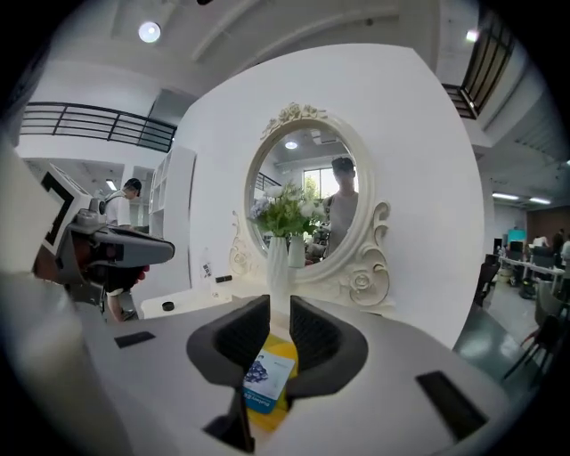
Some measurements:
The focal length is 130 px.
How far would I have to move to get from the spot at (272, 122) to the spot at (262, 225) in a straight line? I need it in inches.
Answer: 17.8 in
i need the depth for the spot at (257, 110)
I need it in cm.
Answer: 57.7 cm
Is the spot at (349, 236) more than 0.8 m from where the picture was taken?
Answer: no
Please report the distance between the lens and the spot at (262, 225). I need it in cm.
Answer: 42.4 cm
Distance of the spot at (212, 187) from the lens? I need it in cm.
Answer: 84.9 cm
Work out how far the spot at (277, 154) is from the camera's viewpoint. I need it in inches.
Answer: 21.8 in
